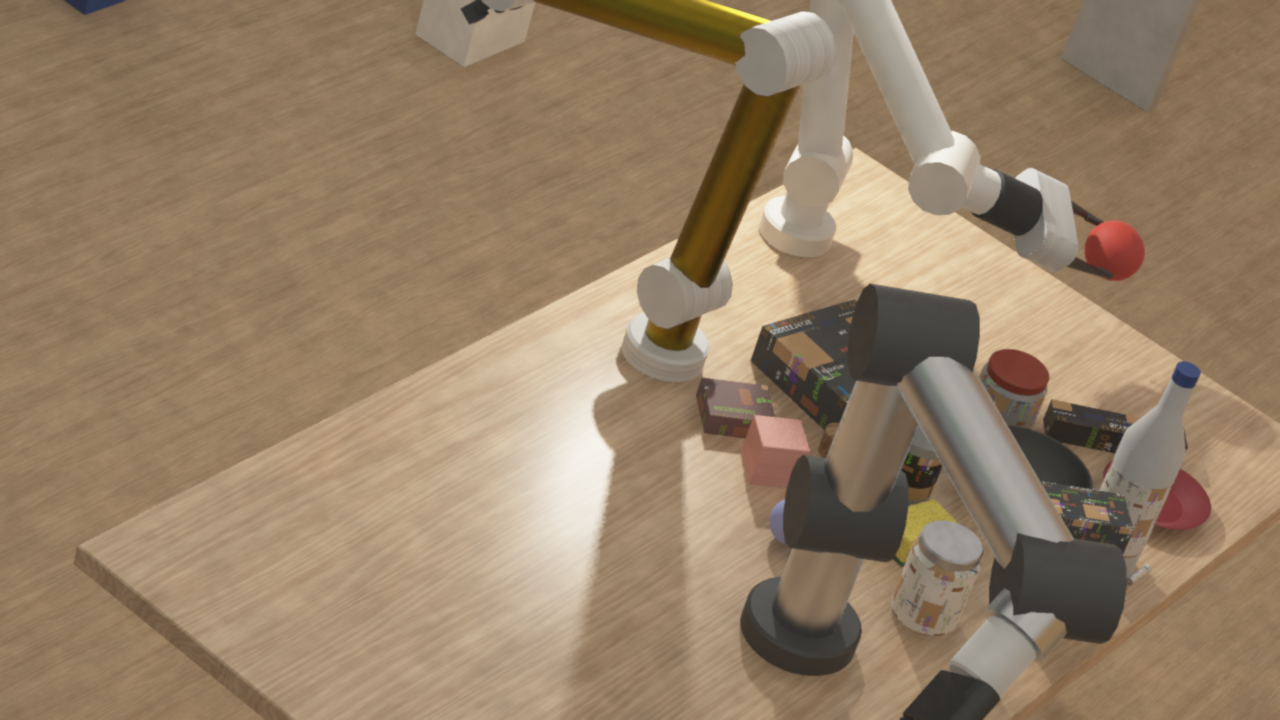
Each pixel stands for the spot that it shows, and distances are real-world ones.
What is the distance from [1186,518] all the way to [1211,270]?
2288 millimetres

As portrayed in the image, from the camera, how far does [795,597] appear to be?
365.7 centimetres

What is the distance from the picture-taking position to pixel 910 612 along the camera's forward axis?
377.5cm

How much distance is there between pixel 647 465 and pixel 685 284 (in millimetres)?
231

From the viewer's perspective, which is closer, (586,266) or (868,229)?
(868,229)

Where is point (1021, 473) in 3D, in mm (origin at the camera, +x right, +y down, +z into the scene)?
(395, 117, 3398)

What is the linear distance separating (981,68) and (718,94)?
2.137 feet

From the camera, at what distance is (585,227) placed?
5.88 m

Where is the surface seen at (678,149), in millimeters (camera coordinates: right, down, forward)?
(72, -395, 6168)

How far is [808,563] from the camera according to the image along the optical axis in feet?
11.90

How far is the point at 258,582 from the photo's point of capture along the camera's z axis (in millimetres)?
3571

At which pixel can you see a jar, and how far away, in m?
[1016, 385], 4.074 m

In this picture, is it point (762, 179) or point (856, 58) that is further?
point (856, 58)

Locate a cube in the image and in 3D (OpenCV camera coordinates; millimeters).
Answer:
(773, 450), at (159, 108, 3905)

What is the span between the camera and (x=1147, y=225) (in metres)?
6.38

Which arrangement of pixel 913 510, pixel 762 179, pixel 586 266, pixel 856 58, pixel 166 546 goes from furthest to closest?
pixel 856 58, pixel 762 179, pixel 586 266, pixel 913 510, pixel 166 546

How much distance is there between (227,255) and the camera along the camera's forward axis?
5538 mm

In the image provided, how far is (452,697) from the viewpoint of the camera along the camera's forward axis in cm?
350.5

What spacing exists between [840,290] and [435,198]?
1.65m
